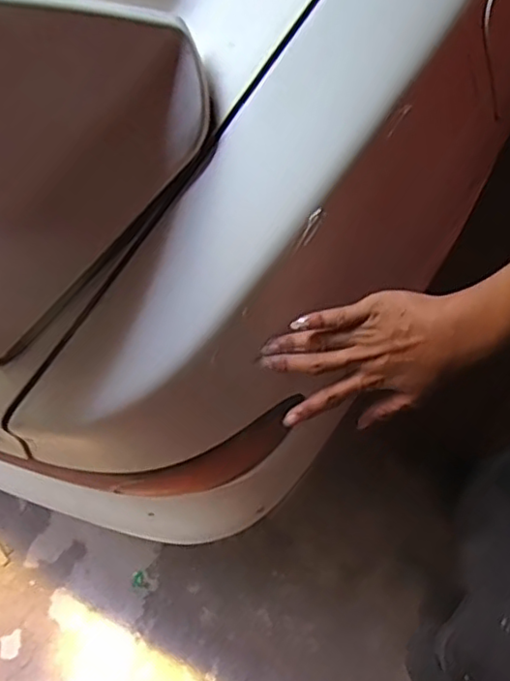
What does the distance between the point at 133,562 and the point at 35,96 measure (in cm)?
116.2

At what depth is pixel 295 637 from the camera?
1.331 meters

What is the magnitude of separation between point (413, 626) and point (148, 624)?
57.8 centimetres

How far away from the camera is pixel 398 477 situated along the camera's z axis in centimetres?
134.8

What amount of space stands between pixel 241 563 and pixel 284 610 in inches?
5.49

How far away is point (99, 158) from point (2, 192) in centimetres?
7.4

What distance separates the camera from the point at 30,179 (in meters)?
0.486

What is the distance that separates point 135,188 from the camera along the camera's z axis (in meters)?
0.523

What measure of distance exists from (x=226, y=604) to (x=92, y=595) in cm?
29.7

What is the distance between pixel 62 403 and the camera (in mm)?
516

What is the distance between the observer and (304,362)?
559 mm

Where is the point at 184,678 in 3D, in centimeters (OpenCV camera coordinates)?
(-14.8, 73.1, 134.1)

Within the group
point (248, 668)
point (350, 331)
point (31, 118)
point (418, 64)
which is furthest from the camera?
point (248, 668)

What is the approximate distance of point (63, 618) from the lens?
4.587 ft

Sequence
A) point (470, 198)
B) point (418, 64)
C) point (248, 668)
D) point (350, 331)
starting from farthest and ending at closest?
1. point (248, 668)
2. point (470, 198)
3. point (418, 64)
4. point (350, 331)

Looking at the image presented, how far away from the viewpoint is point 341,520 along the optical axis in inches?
54.35

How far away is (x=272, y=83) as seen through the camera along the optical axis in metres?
0.638

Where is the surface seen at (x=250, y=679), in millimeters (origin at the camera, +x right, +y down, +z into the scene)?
(-7, 730, 1321)

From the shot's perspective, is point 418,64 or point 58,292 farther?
point 418,64

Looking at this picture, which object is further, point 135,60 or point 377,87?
point 377,87

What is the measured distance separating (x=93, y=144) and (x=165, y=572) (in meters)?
1.130

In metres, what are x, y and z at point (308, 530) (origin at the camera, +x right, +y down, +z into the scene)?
(0.124, 0.431, 1.394)
